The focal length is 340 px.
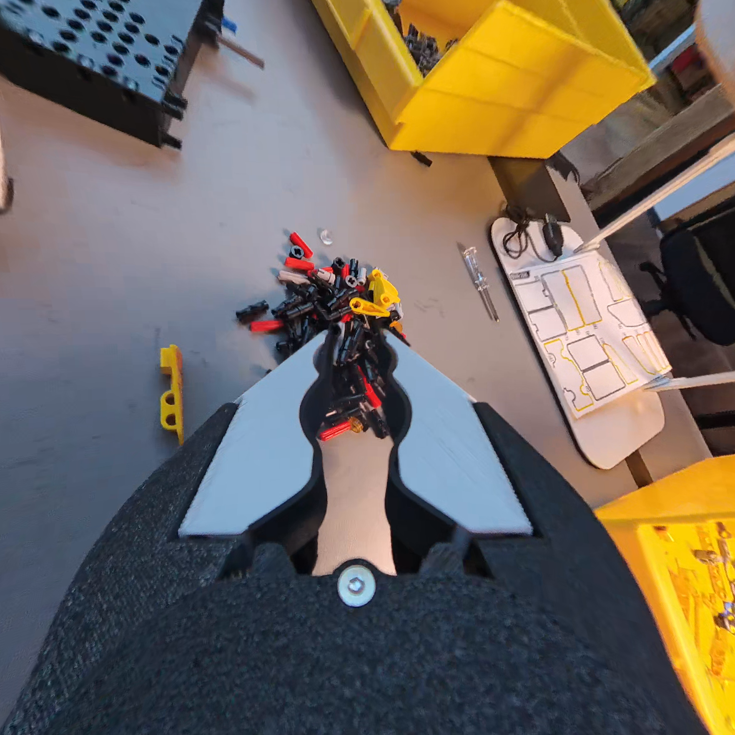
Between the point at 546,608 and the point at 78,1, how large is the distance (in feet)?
0.866

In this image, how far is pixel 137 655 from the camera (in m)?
0.044

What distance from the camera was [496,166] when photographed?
1.122 feet

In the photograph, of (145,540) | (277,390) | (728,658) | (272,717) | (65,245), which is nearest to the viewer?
(272,717)

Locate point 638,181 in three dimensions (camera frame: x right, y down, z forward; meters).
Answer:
(1.533, -1.052, 1.930)

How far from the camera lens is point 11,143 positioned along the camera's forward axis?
0.444ft

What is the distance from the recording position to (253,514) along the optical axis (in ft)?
0.213

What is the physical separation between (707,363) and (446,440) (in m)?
3.451

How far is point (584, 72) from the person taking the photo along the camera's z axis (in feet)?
0.865

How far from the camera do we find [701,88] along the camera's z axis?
3975mm

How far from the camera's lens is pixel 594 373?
28.2cm

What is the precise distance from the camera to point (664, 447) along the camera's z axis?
1.077 ft

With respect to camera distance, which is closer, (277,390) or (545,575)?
(545,575)

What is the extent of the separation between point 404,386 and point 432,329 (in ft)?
0.427

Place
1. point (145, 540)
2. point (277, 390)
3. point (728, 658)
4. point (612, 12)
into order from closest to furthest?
point (145, 540), point (277, 390), point (728, 658), point (612, 12)

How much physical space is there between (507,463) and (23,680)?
0.149m

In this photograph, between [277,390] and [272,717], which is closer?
[272,717]

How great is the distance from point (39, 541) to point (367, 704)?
12.4 centimetres

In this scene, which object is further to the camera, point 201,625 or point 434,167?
point 434,167

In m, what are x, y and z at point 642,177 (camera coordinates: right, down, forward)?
(1.539, -1.067, 1.915)

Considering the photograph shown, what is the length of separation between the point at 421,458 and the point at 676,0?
6.232 m

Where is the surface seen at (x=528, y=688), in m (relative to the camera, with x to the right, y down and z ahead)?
(0.020, 0.040, 0.042)

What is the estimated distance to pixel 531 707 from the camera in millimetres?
41
